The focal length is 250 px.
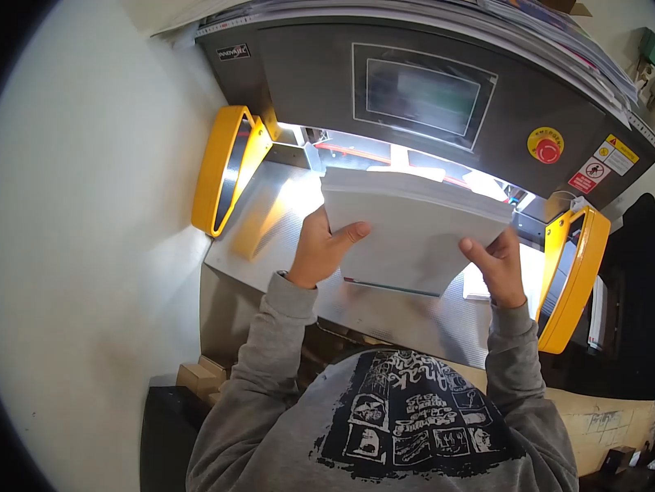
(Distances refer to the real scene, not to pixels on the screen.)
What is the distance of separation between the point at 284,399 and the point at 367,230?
29.0 cm

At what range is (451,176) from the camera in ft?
1.899

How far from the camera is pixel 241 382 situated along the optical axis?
0.304 meters

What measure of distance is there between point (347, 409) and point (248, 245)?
54.7 centimetres

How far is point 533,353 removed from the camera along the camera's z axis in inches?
9.52

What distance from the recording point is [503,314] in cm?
26.6

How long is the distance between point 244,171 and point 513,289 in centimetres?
56.5

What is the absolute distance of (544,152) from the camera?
22.6 centimetres

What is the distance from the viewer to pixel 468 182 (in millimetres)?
561

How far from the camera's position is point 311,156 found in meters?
0.619

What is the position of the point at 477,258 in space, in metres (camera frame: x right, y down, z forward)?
(0.169, 0.014, 0.249)

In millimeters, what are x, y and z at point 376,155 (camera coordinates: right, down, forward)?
(122, -235, 615)

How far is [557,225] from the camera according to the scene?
355 mm

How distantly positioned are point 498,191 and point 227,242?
0.744 meters

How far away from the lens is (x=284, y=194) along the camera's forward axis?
0.728 meters

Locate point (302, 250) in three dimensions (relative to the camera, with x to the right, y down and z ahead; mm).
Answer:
(-32, 6, 328)

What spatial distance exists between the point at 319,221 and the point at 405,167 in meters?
0.355

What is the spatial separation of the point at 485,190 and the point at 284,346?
579 millimetres
